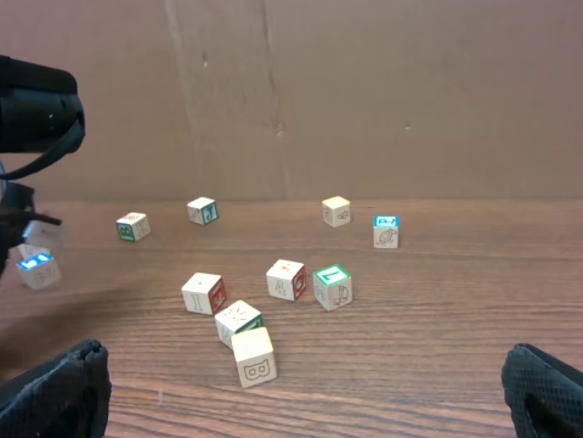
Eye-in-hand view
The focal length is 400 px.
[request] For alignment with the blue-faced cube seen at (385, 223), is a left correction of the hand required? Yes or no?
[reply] no
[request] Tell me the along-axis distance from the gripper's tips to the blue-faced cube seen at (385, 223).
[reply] around 36.5 centimeters
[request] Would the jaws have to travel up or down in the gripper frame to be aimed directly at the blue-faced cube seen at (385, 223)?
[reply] down
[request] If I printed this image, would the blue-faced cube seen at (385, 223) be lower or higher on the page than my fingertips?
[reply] higher
